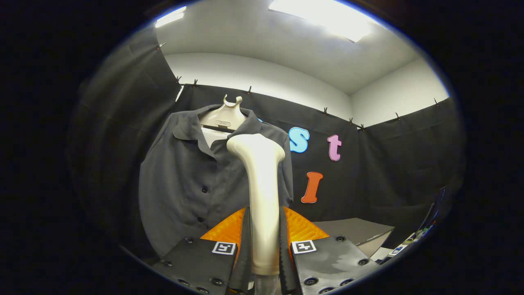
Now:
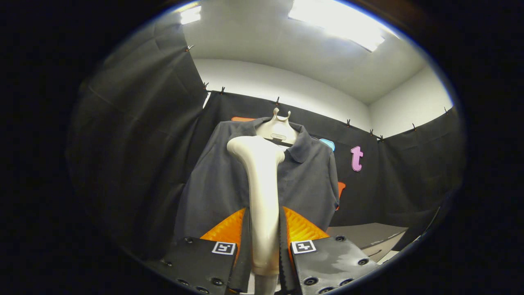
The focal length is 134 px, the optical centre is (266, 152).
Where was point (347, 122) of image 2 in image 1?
[324, 110]
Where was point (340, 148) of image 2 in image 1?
[316, 137]
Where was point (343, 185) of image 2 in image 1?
[320, 175]
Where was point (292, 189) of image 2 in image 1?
[235, 180]
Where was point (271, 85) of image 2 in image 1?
[246, 76]
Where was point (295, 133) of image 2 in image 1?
[244, 119]
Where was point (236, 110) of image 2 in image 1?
[208, 101]
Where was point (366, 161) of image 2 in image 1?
[345, 150]
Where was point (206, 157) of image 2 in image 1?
[154, 149]
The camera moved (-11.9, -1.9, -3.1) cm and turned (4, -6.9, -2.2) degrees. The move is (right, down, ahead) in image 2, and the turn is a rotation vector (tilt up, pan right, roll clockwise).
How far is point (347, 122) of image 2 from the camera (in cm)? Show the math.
Same point in image 1: (324, 110)
Lens distortion: too large to triangulate
Estimated depth ≈ 134.6 cm
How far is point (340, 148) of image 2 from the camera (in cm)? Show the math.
Same point in image 1: (316, 137)
Lens distortion: too large to triangulate
Estimated depth ≈ 118.5 cm
